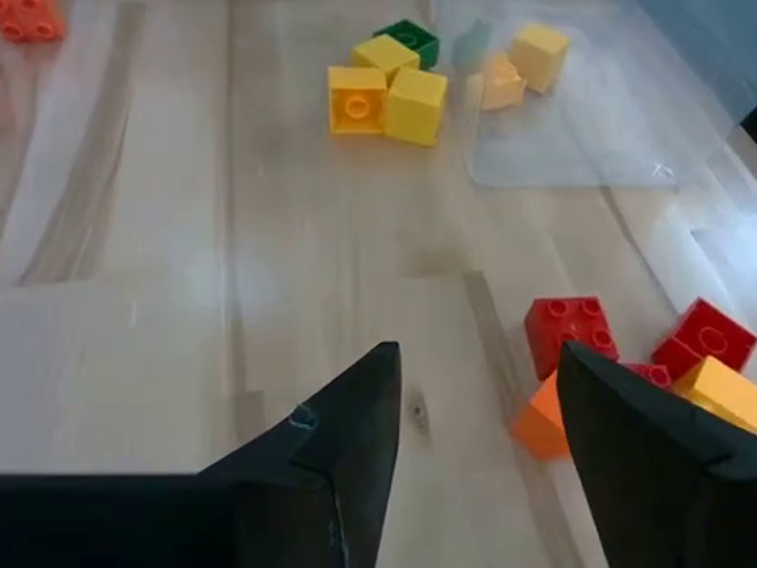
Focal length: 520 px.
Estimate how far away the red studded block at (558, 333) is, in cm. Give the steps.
True span: about 3.5 cm
Opposite edges: (529, 342), (606, 320)
Apparent span = sqrt((606 - 529)^2 + (342 - 320)^2) = 80 px
Distance from the camera = focal length * true span / apparent span = 520 * 3.5 / 80 = 22.8 cm
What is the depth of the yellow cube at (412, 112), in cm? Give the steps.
True span: about 4.0 cm
Opposite edges: (407, 141), (421, 71)
Apparent span = sqrt((421 - 407)^2 + (141 - 71)^2) = 71 px
Distance from the camera = focal length * true span / apparent span = 520 * 4.0 / 71 = 29.3 cm
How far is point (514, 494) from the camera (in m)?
0.200
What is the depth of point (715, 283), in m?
0.279
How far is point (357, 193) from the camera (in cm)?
28.0
